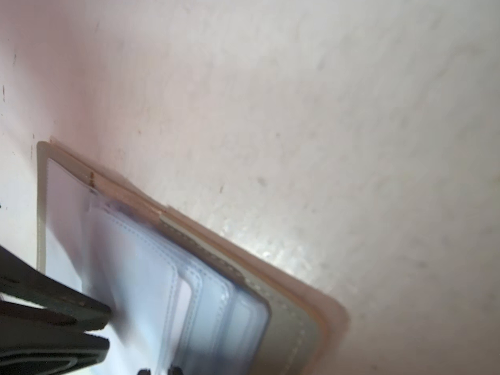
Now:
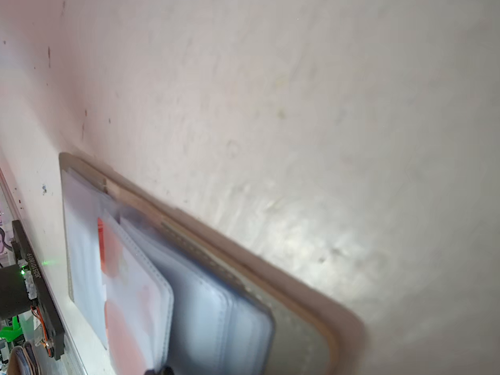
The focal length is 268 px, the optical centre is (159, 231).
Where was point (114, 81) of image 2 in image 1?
[52, 112]
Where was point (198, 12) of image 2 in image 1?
[97, 72]
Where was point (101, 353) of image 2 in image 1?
hidden
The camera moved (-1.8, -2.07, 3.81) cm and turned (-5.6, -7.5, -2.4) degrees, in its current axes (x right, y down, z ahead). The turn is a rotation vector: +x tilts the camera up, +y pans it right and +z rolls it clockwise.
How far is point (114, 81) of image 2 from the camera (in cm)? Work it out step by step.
Same point in image 1: (52, 112)
Lens distortion: small, but non-square pixels can throw off triangulation
Estimated depth ≈ 10.3 cm
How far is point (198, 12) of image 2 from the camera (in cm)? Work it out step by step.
Same point in image 1: (97, 72)
Lens distortion: small, but non-square pixels can throw off triangulation
Estimated depth ≈ 6.5 cm
